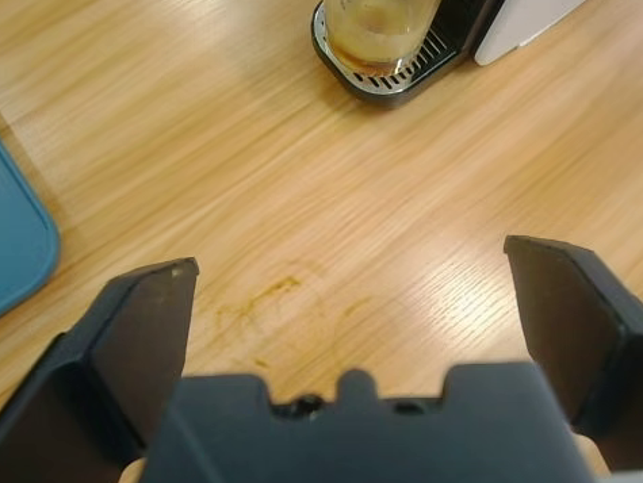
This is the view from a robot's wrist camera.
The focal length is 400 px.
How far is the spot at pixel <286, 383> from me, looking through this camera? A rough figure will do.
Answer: 10 in or so.
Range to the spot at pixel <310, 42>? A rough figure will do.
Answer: It's 12 in away.
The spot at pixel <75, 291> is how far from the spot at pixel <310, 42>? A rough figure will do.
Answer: 9 in
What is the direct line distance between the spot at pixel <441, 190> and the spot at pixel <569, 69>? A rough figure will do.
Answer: About 6 in apart.
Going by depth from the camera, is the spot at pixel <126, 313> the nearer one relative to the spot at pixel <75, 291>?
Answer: Yes.
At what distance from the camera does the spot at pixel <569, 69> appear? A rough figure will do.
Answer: 12 in from the camera.
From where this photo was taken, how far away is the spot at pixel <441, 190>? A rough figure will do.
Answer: Approximately 11 in.
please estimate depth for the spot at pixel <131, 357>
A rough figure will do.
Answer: 3 in.
